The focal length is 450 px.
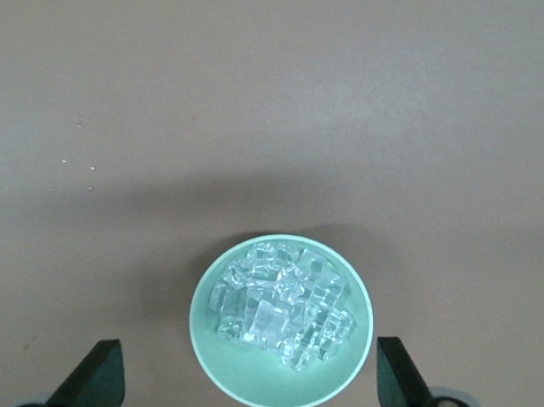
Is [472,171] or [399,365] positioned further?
[472,171]

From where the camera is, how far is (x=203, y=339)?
0.344m

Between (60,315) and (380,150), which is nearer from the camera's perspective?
(380,150)

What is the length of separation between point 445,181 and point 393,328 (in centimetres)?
13.2

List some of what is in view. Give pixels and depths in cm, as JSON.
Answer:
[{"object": "ice", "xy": [281, 305], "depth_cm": 35.8}]

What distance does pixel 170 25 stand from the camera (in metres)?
0.355

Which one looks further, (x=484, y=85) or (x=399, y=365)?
(x=484, y=85)

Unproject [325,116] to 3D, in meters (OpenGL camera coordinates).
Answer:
(0.044, 0.071, -0.360)

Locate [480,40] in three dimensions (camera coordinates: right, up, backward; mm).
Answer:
(167, 131, -346)

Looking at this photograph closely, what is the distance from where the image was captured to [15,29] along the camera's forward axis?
0.360 meters

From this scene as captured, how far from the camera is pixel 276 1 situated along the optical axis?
1.145 feet

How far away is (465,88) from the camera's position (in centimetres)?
35.2

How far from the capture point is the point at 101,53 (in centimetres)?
36.0

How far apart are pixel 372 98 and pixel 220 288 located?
0.193 meters

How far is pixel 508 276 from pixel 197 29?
0.330m

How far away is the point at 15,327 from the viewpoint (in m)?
0.394

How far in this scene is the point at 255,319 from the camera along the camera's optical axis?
1.174 feet
